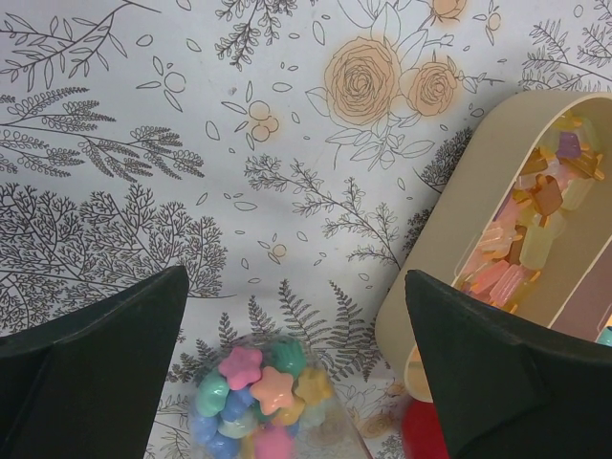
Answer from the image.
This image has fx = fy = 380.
The point at (243, 74) appears at a camera distance of 16 cm.
The point at (263, 197) appears at a camera distance of 18 cm.
Of the point at (131, 166) and the point at (157, 417), the one in front from the camera's view is the point at (131, 166).
The distance between the camera and the point at (324, 382) comes out to 22 cm.
The nearer to the camera, of the point at (59, 304) and the point at (421, 189), is the point at (59, 304).
Measured in 3D, the distance from the point at (131, 166) to the point at (59, 304) is 7 cm.
